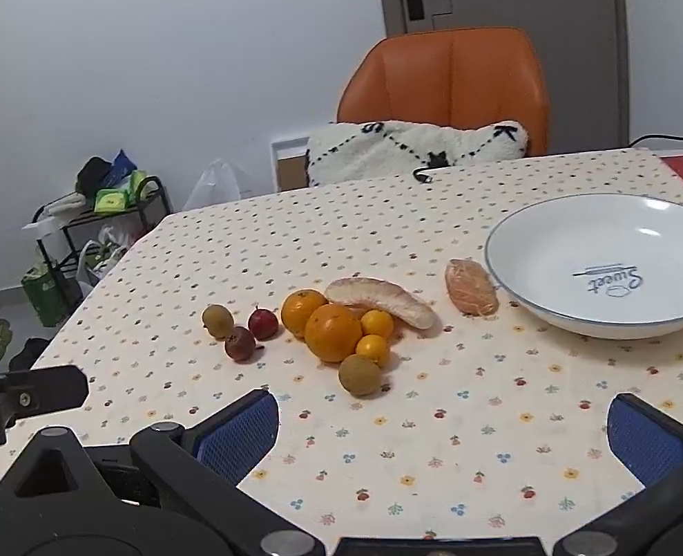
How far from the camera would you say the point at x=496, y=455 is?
263 millimeters

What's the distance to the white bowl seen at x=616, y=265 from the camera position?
378 millimeters

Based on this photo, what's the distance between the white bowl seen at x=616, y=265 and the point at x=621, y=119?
1655 millimeters

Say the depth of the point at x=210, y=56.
1767 millimeters

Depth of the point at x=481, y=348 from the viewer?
343 millimeters

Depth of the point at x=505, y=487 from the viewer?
242 millimeters

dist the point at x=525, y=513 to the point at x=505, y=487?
20 millimeters

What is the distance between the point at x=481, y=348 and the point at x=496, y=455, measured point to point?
95 millimeters

